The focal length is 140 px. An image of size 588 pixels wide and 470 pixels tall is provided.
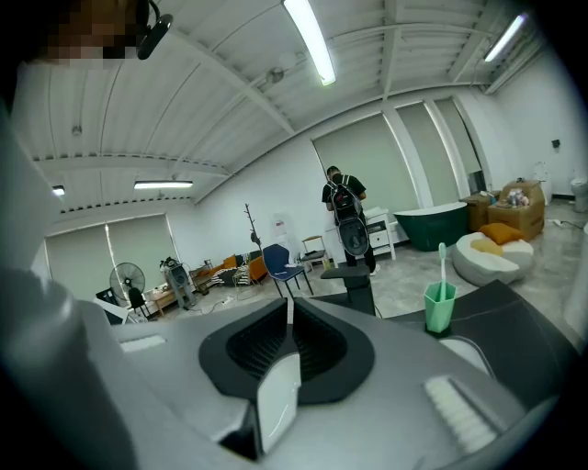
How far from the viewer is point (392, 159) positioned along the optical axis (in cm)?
206.5

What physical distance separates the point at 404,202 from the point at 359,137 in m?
1.499

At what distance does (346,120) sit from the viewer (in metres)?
2.163

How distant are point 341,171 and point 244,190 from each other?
2265 mm

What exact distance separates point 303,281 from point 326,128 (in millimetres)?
2932

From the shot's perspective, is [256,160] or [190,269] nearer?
[256,160]

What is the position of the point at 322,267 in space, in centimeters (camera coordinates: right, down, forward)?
(63.1, 72.8, 260.1)

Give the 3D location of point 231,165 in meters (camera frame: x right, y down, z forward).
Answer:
(-1.410, -1.561, 3.040)

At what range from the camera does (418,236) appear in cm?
165.2

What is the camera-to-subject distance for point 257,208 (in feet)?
10.641

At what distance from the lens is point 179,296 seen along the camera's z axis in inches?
93.75

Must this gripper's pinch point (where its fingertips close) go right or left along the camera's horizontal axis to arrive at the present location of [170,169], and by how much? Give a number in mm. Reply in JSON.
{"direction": "left", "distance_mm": 2154}

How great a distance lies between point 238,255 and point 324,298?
377.5cm

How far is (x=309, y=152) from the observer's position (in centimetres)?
257.8

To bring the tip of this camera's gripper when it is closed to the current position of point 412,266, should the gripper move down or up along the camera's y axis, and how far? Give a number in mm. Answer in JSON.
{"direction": "down", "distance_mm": 438}

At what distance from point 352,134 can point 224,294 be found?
4.302 meters

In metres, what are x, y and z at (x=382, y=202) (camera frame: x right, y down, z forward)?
(1.732, -0.521, 2.301)

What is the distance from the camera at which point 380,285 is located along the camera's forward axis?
146.7 centimetres

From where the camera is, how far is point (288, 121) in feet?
7.281

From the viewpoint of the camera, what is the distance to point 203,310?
223.3 centimetres

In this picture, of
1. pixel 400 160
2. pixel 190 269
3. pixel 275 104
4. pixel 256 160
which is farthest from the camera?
pixel 190 269

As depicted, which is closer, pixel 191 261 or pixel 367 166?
pixel 367 166

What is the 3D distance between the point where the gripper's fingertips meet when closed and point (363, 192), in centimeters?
188.0

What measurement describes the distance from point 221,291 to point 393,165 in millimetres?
4578

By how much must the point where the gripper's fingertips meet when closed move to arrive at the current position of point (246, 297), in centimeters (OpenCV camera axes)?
(-80.1, 120.4, 225.1)

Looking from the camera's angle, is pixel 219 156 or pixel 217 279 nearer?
pixel 219 156

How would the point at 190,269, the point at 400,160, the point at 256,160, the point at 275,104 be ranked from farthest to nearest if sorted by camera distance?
the point at 190,269 → the point at 256,160 → the point at 400,160 → the point at 275,104
